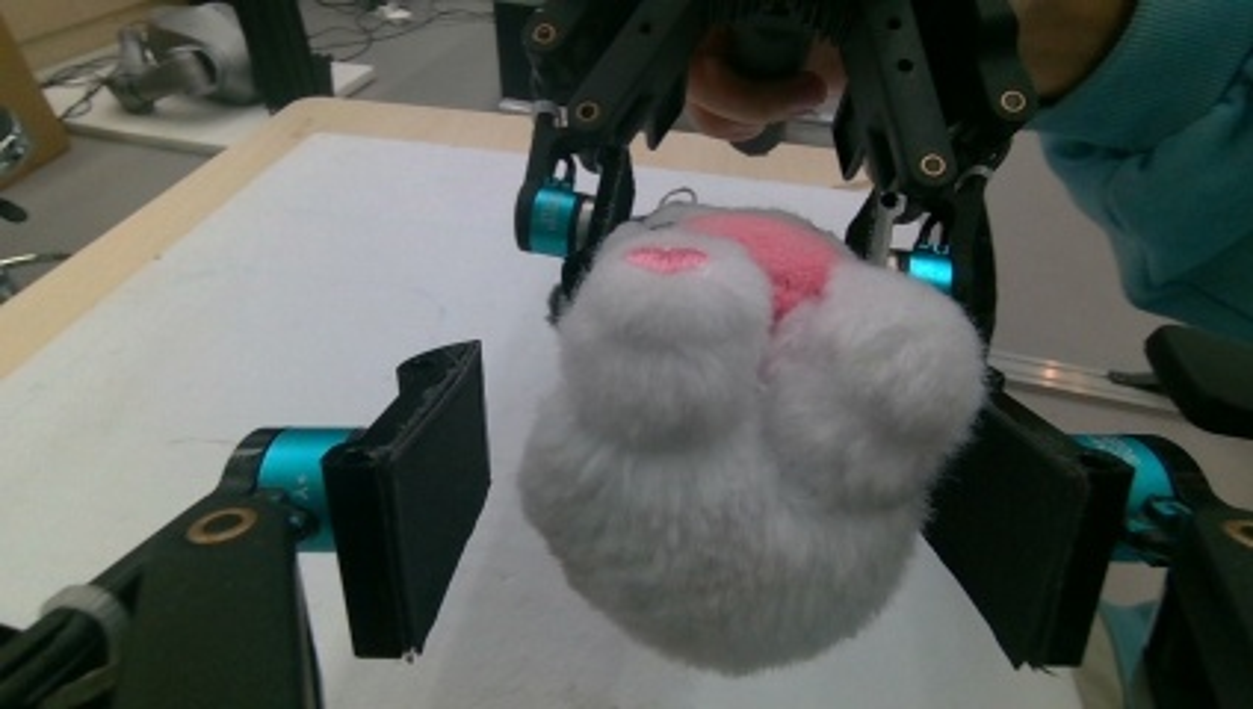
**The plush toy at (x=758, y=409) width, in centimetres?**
around 3.5cm

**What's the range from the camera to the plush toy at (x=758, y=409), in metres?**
around 0.053m

